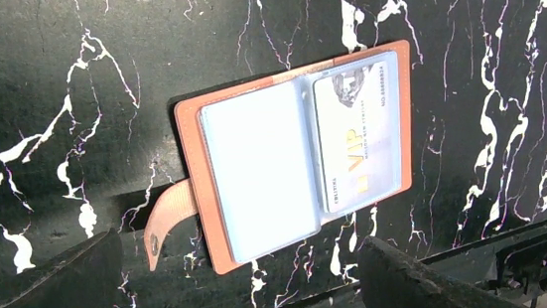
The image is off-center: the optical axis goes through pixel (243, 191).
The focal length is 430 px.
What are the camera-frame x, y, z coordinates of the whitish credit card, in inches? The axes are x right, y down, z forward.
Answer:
[2.8, -1.2, 10.6]
